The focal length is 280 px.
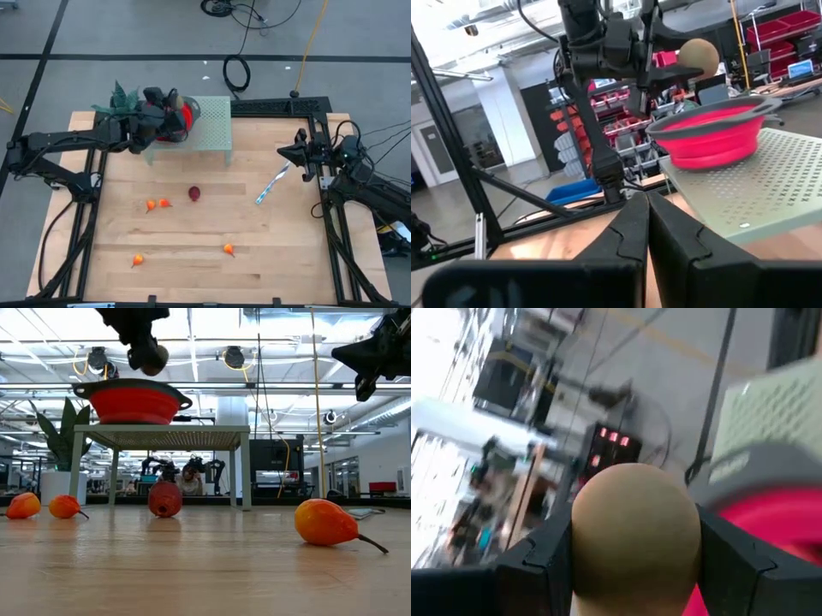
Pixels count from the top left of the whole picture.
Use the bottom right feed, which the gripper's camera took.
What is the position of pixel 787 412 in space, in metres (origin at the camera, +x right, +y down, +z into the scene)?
(0.153, -0.044, 0.252)

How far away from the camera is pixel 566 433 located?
3.259m

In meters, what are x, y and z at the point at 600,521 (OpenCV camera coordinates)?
(-0.005, 0.017, 0.080)

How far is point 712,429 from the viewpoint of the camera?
1.846m

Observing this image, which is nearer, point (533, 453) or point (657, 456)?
point (657, 456)

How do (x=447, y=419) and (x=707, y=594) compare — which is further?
(x=447, y=419)

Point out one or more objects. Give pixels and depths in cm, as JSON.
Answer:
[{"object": "brownish-green oval fruit", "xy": [635, 532], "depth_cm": 7.8}]

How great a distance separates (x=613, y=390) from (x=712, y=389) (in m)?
1.418

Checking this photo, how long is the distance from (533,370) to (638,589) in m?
2.692

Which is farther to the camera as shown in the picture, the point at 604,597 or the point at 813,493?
the point at 813,493

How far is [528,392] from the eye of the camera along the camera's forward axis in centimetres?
254.2

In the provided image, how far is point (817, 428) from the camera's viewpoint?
0.225 metres

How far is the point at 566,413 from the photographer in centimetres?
353.7

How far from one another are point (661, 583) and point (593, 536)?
0.023m

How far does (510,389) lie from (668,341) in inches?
60.10

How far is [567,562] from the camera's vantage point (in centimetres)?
7.6

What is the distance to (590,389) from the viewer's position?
3.117 meters

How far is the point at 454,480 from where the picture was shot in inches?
124.39
